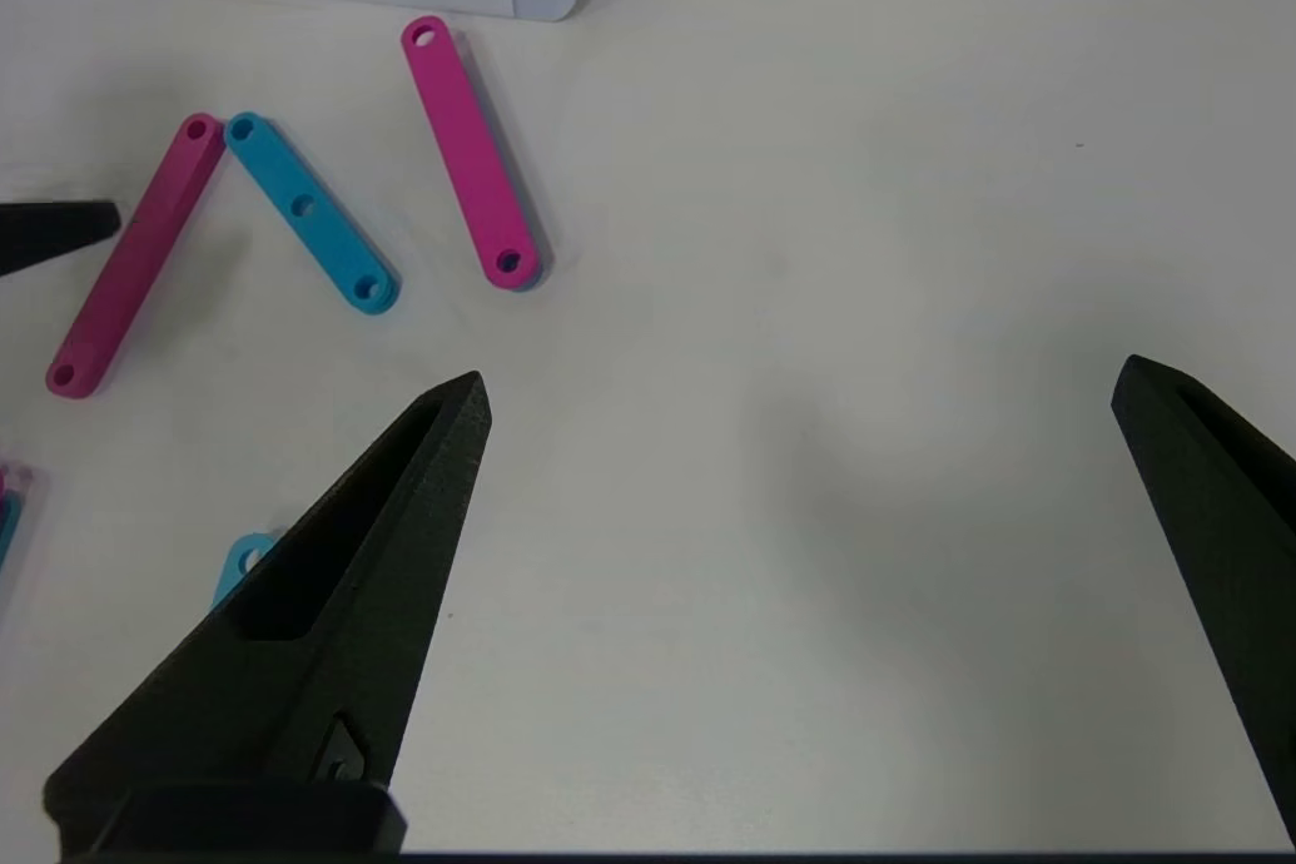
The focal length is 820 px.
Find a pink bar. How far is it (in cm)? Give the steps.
Position in the image: (190, 158)
Opposite edges: (63, 396), (212, 118)
Size in the image = sqrt((212 - 63)^2 + (396 - 118)^2) = 315 px
Physical size ≈ 12.8 cm
Depth = focal length * physical size / size in the image = 820 * 12.8 / 315 = 33.3 cm
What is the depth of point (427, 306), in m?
0.304
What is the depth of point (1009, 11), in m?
0.296
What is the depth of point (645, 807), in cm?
24.3
